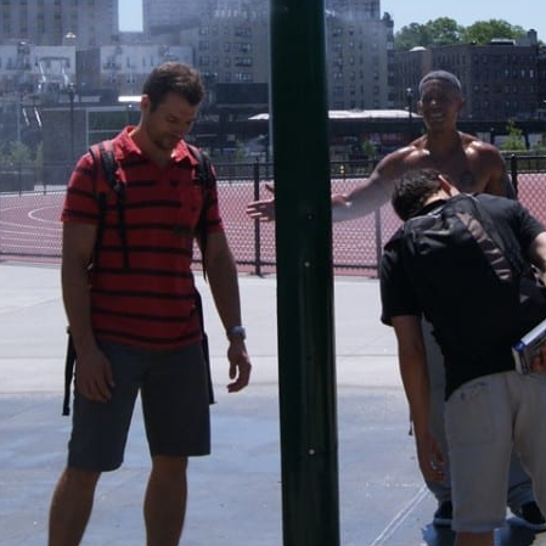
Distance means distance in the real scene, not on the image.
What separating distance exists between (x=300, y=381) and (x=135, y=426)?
431cm

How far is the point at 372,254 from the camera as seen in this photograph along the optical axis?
22776 millimetres

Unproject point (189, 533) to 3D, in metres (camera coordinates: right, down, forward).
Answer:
(-0.33, 1.02, 5.98)

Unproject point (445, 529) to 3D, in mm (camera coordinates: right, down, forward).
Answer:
(673, 1000, 5917)

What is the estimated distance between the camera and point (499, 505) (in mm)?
4111

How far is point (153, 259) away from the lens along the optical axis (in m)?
4.60

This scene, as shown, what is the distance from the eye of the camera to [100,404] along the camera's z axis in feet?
15.1

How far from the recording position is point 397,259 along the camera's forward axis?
4.17 m

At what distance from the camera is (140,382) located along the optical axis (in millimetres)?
4687

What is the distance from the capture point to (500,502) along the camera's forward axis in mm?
4122

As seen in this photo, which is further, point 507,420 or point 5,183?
point 5,183

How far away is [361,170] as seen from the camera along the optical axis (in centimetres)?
5254

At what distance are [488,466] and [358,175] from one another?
4549 cm

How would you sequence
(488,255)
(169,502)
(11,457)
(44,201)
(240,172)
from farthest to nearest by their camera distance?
(240,172) → (44,201) → (11,457) → (169,502) → (488,255)

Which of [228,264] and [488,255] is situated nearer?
[488,255]

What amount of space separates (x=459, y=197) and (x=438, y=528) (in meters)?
2.09

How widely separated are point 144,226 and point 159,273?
152 mm

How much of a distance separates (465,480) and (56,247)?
2364cm

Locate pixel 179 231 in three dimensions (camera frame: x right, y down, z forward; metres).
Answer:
(-0.29, -0.13, 4.64)

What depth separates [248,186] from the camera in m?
47.8

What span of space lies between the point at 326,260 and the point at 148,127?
0.73 metres

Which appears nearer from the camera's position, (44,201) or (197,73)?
(197,73)

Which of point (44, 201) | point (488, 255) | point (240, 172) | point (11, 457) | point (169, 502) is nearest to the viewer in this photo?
point (488, 255)
